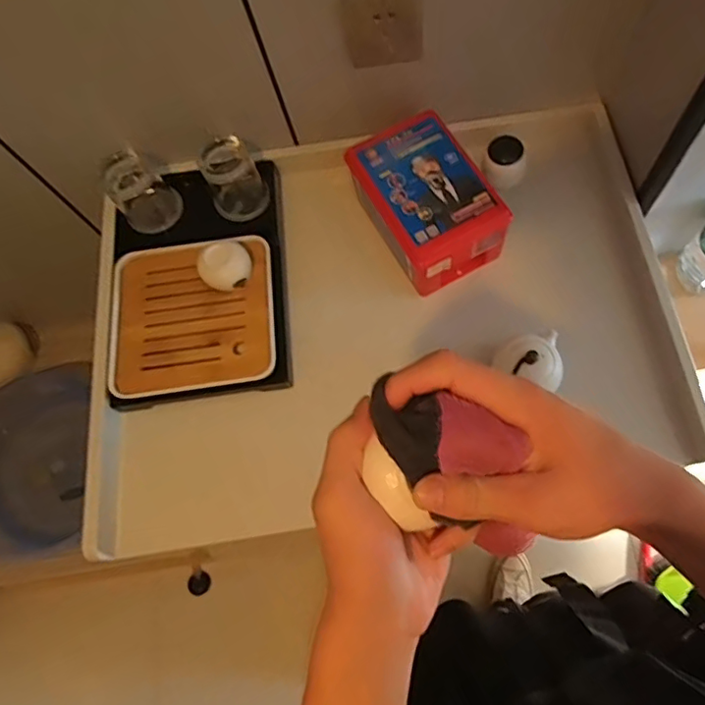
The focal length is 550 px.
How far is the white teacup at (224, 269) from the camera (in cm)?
69.2
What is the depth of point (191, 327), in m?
0.680
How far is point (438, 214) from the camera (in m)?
0.666
